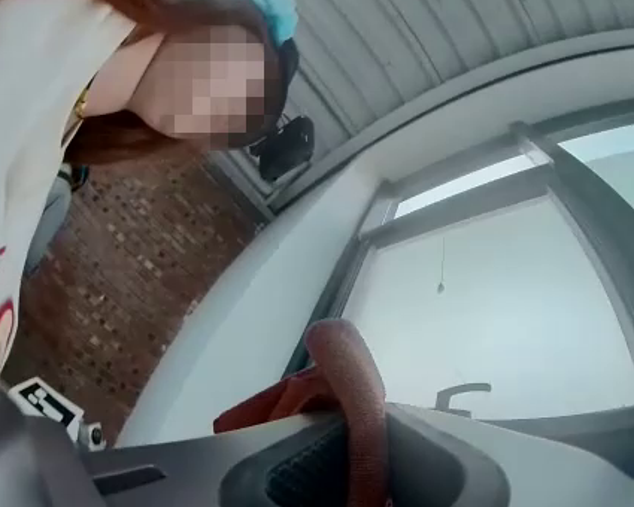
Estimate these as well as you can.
point (337, 316) distance from viewpoint (cm): 77.6
depth to point (249, 203) (cm): 220.4
distance from camera to point (354, 301) (cm): 85.3
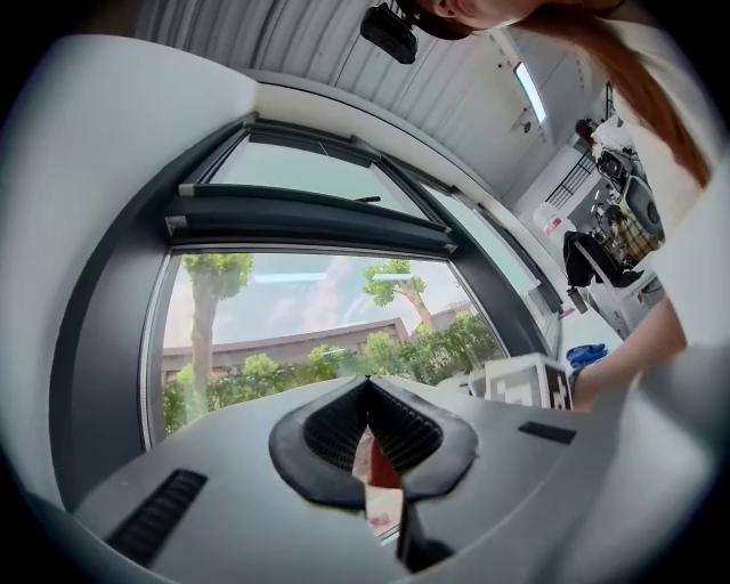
point (459, 293) distance from viewpoint (cm): 63.9
depth to point (270, 161) (cm): 59.9
distance from camera to point (382, 187) (cm): 89.3
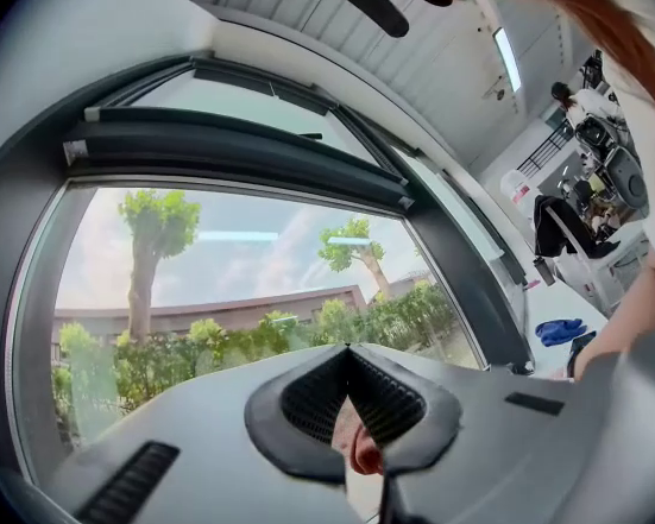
point (256, 370) distance from viewpoint (cm): 7.8
depth to point (252, 378) (cm): 7.1
distance from camera to point (383, 372) (cm): 7.4
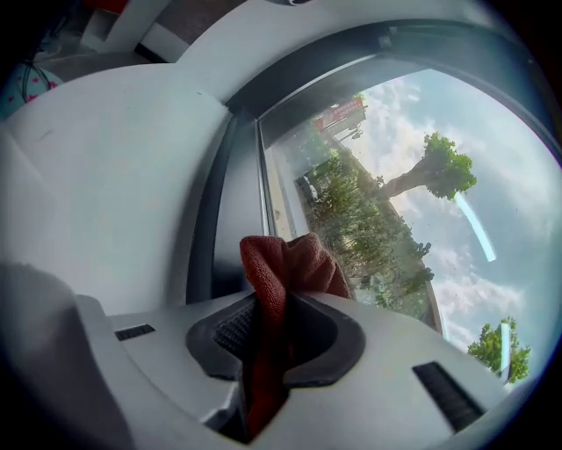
point (196, 112) distance from viewpoint (cm): 24.5
depth to point (182, 327) (cm): 4.2
distance from camera to point (253, 170) (cm): 22.9
